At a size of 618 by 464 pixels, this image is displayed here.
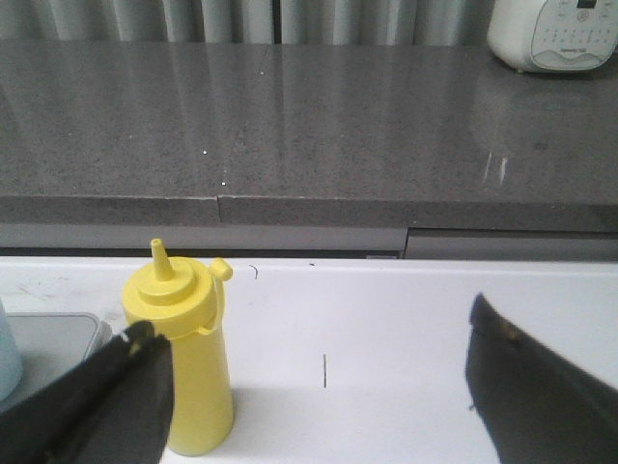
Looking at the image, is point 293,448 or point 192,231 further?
point 192,231

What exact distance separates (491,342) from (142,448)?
0.247 ft

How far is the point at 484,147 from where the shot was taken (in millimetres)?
647

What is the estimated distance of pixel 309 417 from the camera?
1.374ft

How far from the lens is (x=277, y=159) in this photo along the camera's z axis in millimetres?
614

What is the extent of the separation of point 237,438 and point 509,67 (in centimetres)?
85.8

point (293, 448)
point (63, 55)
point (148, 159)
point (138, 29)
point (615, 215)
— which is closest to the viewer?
point (293, 448)

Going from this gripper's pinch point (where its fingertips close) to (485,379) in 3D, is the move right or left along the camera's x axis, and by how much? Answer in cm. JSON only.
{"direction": "right", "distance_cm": 3.6}

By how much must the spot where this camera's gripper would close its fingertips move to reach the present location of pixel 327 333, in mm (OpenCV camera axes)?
(20, 85, 381)

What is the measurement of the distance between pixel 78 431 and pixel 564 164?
65.1 centimetres

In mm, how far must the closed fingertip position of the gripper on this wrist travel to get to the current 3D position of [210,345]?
226

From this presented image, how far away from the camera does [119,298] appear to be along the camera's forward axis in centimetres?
53.8

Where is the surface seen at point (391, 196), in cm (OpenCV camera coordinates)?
(9.7, -2.8, 54.1)

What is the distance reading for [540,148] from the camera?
64.5 centimetres

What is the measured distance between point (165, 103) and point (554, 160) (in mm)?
575

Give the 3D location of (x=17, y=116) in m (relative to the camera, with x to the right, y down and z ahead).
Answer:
(-0.432, -0.156, 0.719)

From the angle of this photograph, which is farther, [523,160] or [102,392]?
[523,160]

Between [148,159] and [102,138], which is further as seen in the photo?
[102,138]

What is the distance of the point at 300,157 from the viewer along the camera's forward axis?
619 millimetres

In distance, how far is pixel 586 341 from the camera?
486 mm

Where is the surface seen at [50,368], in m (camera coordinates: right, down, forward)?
(-0.218, 0.126, 0.409)

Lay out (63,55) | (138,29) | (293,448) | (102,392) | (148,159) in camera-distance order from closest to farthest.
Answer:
(102,392)
(293,448)
(148,159)
(63,55)
(138,29)

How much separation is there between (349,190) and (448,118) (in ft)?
0.891

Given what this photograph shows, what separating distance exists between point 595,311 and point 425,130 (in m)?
0.321

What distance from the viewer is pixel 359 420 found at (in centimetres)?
41.6

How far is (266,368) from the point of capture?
0.461 metres

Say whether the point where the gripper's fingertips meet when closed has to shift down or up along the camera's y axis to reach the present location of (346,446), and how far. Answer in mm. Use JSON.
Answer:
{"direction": "down", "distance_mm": 154}
